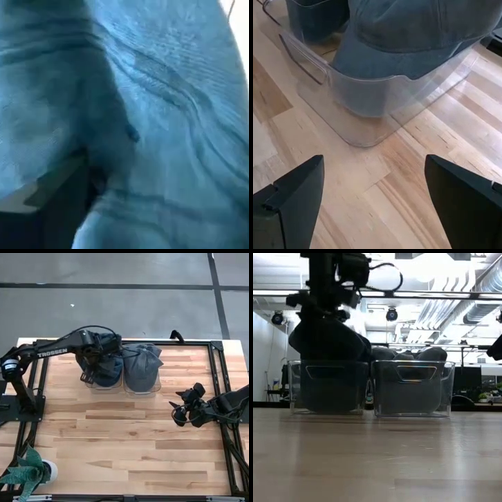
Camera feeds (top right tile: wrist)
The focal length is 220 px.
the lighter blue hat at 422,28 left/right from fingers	5 centimeters to the right.
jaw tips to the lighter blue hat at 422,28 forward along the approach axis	12 centimeters.
